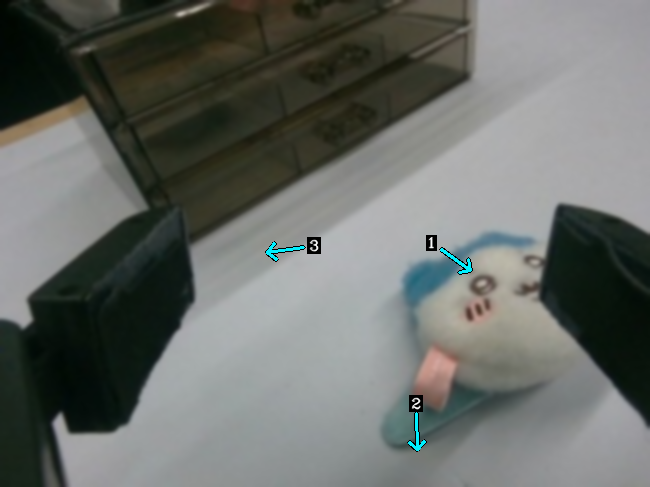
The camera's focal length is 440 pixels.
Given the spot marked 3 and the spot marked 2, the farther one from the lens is the spot marked 3.
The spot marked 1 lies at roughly 15 cm from the camera.
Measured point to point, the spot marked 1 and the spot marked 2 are 6 cm apart.
